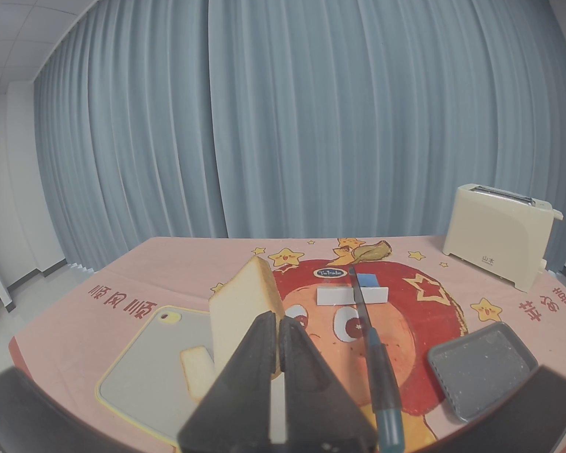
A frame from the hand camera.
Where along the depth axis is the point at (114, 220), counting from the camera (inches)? The point at (114, 220) sits about 49.6 inches away.
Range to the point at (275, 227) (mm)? It's 1068 millimeters away.
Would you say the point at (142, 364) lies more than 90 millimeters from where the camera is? yes
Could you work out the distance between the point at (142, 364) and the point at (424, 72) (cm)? Just about 133.0 centimeters.
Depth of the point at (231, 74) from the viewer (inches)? 31.3 inches from the camera.
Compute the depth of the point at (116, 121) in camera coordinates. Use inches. It's roughly 37.9 inches from the lens.
